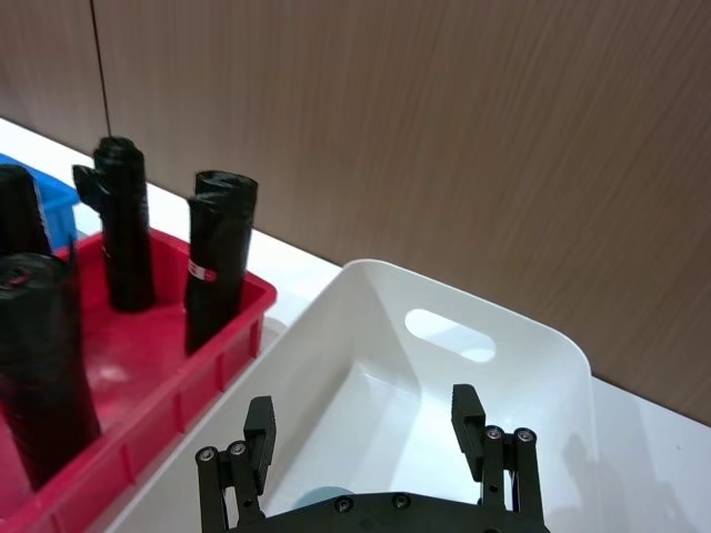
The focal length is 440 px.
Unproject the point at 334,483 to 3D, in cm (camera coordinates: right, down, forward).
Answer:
(-1.4, 16.6, 33.2)

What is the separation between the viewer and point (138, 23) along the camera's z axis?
0.518 meters

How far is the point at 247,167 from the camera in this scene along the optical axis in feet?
1.811

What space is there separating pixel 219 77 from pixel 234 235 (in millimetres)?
268

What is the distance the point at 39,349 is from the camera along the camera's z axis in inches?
8.35

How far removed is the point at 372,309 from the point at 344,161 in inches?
7.37

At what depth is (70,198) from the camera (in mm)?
438

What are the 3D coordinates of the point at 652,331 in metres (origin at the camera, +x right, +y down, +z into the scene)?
(0.293, 0.063, 0.425)

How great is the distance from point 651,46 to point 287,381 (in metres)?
0.361

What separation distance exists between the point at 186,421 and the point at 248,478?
226mm

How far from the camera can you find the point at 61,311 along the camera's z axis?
0.700 ft

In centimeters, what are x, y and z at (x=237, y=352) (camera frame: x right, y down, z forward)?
(-10.0, 7.3, 37.4)

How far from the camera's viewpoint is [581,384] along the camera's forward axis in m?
0.302

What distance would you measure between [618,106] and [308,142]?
0.996 feet

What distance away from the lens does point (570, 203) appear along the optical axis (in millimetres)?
401

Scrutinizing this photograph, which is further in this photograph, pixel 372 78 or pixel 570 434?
pixel 372 78

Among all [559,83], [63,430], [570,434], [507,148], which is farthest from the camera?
[507,148]

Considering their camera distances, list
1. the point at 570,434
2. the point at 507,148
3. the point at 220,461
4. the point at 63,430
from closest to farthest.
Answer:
the point at 220,461
the point at 63,430
the point at 570,434
the point at 507,148

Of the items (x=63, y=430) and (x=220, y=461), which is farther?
(x=63, y=430)

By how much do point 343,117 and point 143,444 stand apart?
1.155 feet

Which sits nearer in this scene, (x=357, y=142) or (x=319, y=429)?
(x=319, y=429)

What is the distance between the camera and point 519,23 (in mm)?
351

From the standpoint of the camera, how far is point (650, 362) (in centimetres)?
44.3
